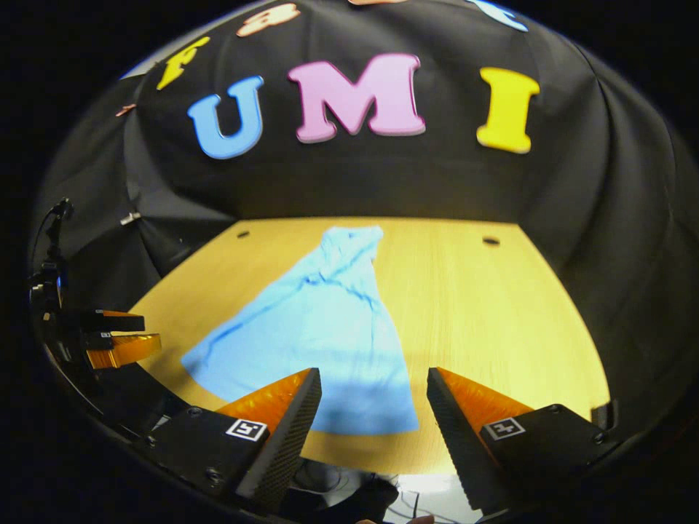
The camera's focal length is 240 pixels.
- Which has the larger depth value, point column 177, row 208 or the shirt at column 320, row 327? Answer in a sentence.
- Of point column 177, row 208 and the shirt at column 320, row 327, the one with the larger depth is point column 177, row 208.
- distance from point column 457, row 211 to the shirt at column 320, row 327? Answer in a sentence.
- The Euclidean distance from point column 457, row 211 to the shirt at column 320, row 327 measures 57.8 cm.
- Give the depth of point column 363, row 247 relative to the camera. Answer in a sentence.
- By my estimate, point column 363, row 247 is 59.3 cm from the camera.
- Please compute the straight-line distance between point column 363, row 247 and point column 177, row 208. Answer in a sentence.
- The vector from point column 363, row 247 to point column 177, row 208 has a length of 83.6 cm.
- Give me the depth of point column 369, row 311. Answer in a sentence.
- The camera depth at point column 369, row 311 is 38.5 cm.
- Estimate the camera's range to point column 457, row 211. Answer in a sentence.
- Point column 457, row 211 appears at a camera distance of 66.6 cm.
- I'm trying to tell which is farther from the camera, point column 392, row 198 or point column 397, row 377. Answer in a sentence.
- Ranking point column 392, row 198 and point column 397, row 377 by depth, the farther comes out as point column 392, row 198.
